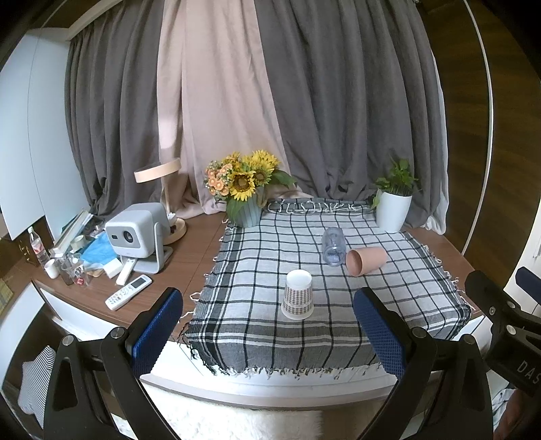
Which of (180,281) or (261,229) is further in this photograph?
(261,229)

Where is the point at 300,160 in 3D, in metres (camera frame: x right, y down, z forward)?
(0.134, -0.284, 0.819)

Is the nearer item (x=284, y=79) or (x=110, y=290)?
(x=110, y=290)

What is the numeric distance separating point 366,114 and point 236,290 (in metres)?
0.73

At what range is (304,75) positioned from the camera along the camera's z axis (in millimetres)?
574

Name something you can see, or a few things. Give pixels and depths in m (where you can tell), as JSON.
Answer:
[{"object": "checked cloth", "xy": [257, 338], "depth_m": 0.378}, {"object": "white cabinet", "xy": [30, 128]}, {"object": "beige panel", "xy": [216, 101], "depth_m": 0.655}, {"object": "brown wooden desk", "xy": [189, 243], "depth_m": 0.709}]

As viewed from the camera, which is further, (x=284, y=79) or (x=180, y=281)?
(x=284, y=79)

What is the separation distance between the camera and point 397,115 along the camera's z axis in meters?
0.57

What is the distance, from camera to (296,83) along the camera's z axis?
1.969 feet

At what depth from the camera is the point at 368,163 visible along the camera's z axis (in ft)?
2.54

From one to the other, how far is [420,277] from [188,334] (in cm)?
62.7

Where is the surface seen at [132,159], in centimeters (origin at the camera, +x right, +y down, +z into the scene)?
(-58.9, -30.6, 72.8)

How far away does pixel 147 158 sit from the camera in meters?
0.78

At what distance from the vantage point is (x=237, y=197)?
25.07 inches

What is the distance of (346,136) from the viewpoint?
0.70 meters

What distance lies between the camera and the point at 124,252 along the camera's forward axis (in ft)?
1.68

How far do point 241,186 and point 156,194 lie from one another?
55.2 centimetres

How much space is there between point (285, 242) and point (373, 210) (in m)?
0.44
